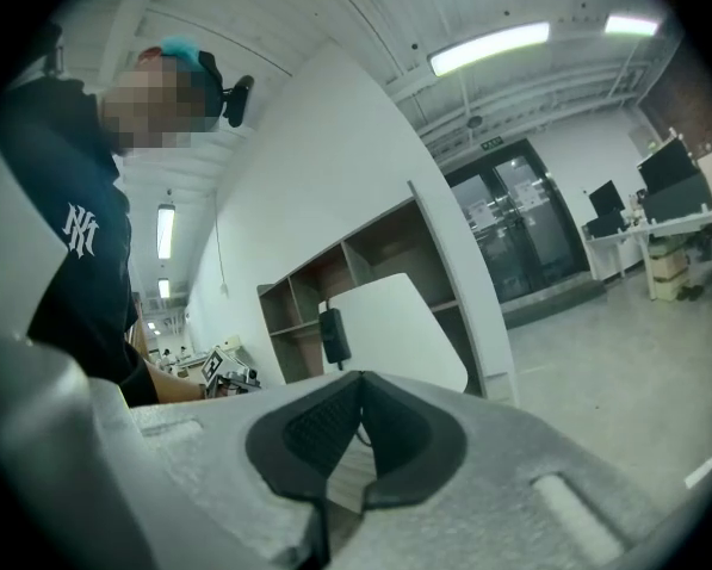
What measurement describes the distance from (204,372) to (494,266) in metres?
3.379

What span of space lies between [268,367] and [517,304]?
134.89 inches

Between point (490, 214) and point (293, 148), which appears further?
point (490, 214)

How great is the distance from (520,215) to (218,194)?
4.198 m

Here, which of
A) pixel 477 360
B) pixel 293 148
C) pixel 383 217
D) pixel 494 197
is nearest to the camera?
pixel 477 360

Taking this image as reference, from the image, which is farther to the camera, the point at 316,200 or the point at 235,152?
the point at 235,152

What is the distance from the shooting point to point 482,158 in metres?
2.266

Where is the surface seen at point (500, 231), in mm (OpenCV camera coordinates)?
(2321, -850, 2364)

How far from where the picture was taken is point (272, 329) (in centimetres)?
87.9

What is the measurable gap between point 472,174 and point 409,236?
3.138 meters

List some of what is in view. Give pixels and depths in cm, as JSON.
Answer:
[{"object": "shade", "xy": [396, 327], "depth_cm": 20.2}]

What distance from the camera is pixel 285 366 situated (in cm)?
86.4

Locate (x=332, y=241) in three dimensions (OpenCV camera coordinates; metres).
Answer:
(-0.102, -0.185, 0.754)

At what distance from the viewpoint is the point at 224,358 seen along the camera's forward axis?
0.297 meters

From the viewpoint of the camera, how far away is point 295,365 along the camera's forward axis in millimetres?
900

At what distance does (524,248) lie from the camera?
7.104 ft

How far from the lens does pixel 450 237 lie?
48.7 cm

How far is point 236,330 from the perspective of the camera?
4.931ft
